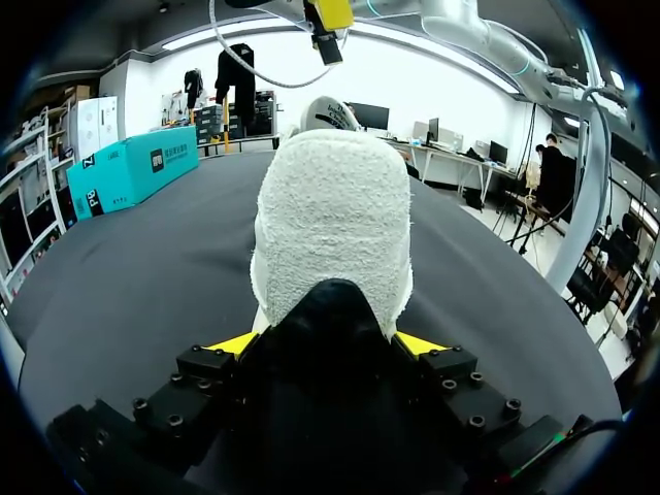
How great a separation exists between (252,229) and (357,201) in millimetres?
196

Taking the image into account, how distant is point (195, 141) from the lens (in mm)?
588

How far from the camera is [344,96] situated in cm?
254.5

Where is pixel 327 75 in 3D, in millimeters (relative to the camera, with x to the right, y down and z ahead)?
(-13, -2508, 2337)

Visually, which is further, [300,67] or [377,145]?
[300,67]

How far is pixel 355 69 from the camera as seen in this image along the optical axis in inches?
90.97

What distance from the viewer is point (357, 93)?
2.53 meters

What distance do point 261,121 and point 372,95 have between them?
1.67m

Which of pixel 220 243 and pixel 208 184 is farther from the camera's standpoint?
pixel 208 184

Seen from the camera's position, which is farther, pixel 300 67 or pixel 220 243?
pixel 300 67

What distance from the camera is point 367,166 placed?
7.8 cm

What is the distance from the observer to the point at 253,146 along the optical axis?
286.2 cm

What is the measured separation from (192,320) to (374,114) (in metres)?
3.31

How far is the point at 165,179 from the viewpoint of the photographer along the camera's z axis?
0.44 meters

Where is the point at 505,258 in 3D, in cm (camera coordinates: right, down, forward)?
(24.3, 0.8, 22.6)

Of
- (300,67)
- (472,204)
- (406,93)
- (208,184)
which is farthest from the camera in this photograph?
(472,204)

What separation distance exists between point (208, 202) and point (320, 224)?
1.047 ft

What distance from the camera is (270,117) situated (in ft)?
7.45

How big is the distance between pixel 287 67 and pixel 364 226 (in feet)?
10.96

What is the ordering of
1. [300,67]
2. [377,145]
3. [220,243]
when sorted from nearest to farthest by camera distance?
[377,145]
[220,243]
[300,67]

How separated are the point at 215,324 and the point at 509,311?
251mm

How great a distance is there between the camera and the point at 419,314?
0.15 metres

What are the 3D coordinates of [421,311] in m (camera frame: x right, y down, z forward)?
(0.071, 0.045, 0.152)
